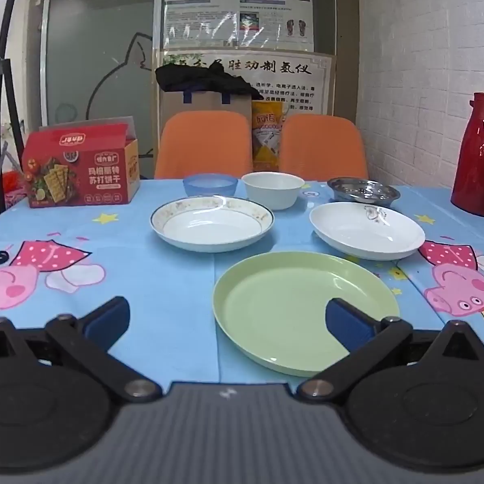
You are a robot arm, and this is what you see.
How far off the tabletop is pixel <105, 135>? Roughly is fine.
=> Around 13 centimeters.
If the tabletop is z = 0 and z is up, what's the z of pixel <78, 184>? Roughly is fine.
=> Around 4 centimeters.
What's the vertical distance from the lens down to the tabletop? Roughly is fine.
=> Around 18 centimeters.
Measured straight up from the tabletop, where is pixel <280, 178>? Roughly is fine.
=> Around 4 centimeters.
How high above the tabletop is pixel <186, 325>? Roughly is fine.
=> Around 0 centimeters.
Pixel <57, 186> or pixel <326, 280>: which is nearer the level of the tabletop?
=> Pixel <326, 280>.
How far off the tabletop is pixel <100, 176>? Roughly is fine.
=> Around 5 centimeters.
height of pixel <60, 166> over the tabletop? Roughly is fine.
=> Around 8 centimeters.
